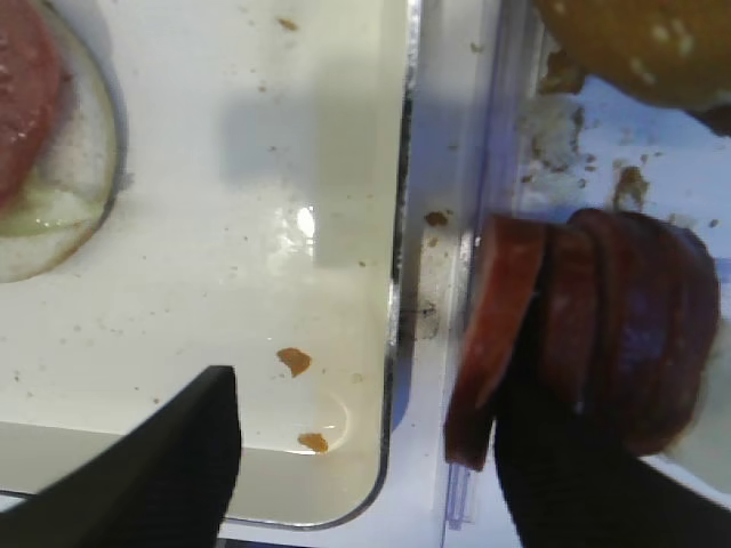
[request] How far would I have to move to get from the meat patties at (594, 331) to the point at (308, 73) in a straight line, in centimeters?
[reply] Straight line: 10.0 cm.
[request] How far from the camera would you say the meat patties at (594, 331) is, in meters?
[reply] About 0.114 m.
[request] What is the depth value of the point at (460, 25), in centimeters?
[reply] 15.0 cm from the camera.
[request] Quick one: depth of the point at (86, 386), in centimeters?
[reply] The point at (86, 386) sits about 20.0 cm away.
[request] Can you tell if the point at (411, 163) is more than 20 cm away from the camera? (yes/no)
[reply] no
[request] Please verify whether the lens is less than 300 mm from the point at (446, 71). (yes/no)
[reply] yes
